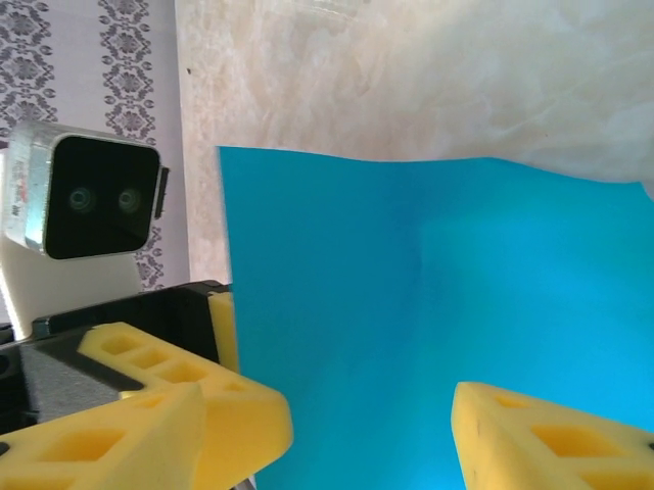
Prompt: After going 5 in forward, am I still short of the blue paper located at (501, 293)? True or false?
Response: False

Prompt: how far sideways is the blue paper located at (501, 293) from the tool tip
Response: Right by 0.064 m

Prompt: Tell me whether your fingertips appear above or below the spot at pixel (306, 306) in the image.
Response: Below

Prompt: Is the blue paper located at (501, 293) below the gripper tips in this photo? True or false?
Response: False

